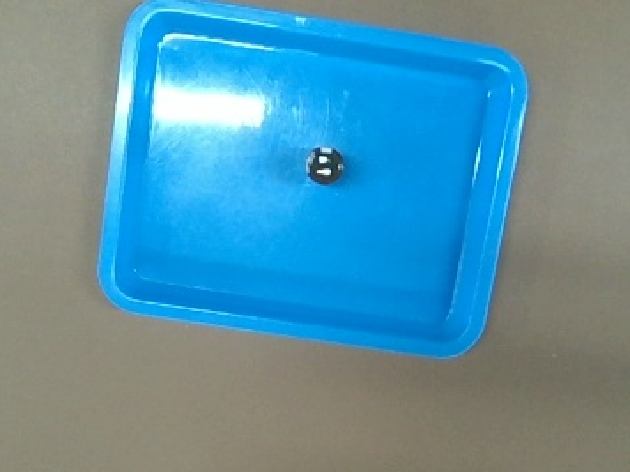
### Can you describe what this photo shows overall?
A shallow blue tray with rounded corners rests at a slight tilt on a plain grey-brown surface. A small, dark, shiny round object sits inside it near the middle, and bright light reflects off the tray's upper left.

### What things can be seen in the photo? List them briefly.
A blue tray and a small dark round object

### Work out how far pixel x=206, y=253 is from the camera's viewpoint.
60.7 cm

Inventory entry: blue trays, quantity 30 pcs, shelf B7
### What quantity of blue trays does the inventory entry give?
30 pcs

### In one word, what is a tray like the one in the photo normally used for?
Holding

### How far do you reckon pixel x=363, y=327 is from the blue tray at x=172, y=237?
18.6 cm

